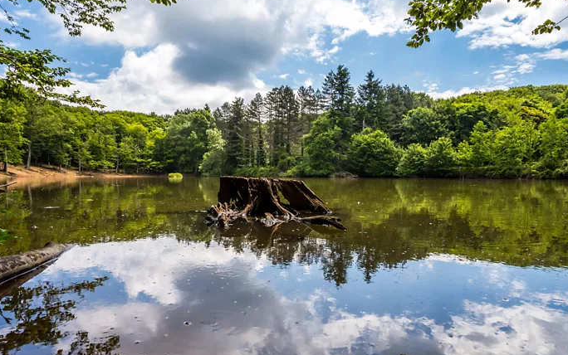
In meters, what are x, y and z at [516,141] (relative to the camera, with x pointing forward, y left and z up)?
(48.60, -34.98, 5.42)

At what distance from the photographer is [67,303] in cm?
456

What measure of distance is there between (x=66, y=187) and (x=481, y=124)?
2291 inches

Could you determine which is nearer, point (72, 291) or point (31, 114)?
point (72, 291)

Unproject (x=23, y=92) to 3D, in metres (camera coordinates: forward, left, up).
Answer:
(7.09, 5.73, 1.87)

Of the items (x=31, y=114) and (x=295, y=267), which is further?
(x=31, y=114)

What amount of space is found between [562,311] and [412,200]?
15.3 m

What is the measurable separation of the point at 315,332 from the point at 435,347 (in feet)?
4.29

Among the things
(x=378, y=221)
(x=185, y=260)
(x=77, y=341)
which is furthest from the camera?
(x=378, y=221)

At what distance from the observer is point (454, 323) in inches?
158

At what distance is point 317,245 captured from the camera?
8151mm

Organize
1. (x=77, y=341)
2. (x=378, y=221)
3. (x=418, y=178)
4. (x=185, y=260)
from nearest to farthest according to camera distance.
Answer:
(x=77, y=341) → (x=185, y=260) → (x=378, y=221) → (x=418, y=178)

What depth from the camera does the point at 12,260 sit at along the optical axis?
5.67 metres

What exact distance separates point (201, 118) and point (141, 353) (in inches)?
3059

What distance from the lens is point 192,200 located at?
19.3 metres

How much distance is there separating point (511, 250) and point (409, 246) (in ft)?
7.31

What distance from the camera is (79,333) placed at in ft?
12.3

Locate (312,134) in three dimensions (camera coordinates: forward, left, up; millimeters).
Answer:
(61847, -5513, 8181)

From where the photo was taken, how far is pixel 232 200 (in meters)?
13.8

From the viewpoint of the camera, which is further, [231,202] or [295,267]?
[231,202]

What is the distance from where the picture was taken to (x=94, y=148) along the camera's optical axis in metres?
68.1

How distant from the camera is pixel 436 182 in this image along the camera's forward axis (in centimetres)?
4110

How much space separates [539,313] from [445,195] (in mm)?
19504
